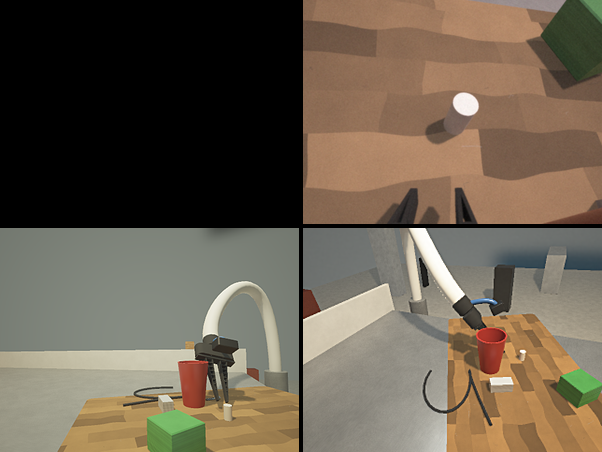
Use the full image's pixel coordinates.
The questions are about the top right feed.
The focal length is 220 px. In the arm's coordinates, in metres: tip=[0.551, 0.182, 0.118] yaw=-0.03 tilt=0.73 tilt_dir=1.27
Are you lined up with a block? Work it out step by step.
Block: at (588, 32)
Where the gripper would land if lowered vertically: (431, 200)
Gap right in the picture ≈ 0.123 m
Gap up in the picture ≈ 0.129 m
Picture right, in the arm's axes = (cos(yaw), sin(yaw)) = (cos(-0.03), sin(-0.03)) = (1.000, -0.030)
Picture up, in the arm's axes = (-sin(yaw), cos(yaw)) = (0.030, 1.000)
Move = gap right * picture right + gap up * picture up = 0.123 * (1.000, -0.030) + 0.129 * (0.030, 1.000) = (0.127, 0.125) m
Goal = tip + move = (0.551, 0.182) + (0.127, 0.125) = (0.678, 0.307) m
Length of the move = sqrt(0.127^2 + 0.125^2) = 0.178 m
Lined up (within 0.02 m)? 0.178 >= 0.02, so no
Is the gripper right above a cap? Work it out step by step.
Cap: at (460, 113)
Where the gripper would land if lowered vertically: (431, 200)
Gap right in the picture ≈ 0.012 m
Gap up in the picture ≈ 0.044 m
Picture right, in the arm's axes = (cos(yaw), sin(yaw)) = (cos(-0.03), sin(-0.03)) = (1.000, -0.030)
Picture up, in the arm's axes = (-sin(yaw), cos(yaw)) = (0.030, 1.000)
Move = gap right * picture right + gap up * picture up = 0.012 * (1.000, -0.030) + 0.044 * (0.030, 1.000) = (0.013, 0.044) m
Goal = tip + move = (0.551, 0.182) + (0.013, 0.044) = (0.564, 0.226) m
Length of the move = sqrt(0.013^2 + 0.044^2) = 0.046 m
Lined up (within 0.02 m)? 0.046 >= 0.02, so no
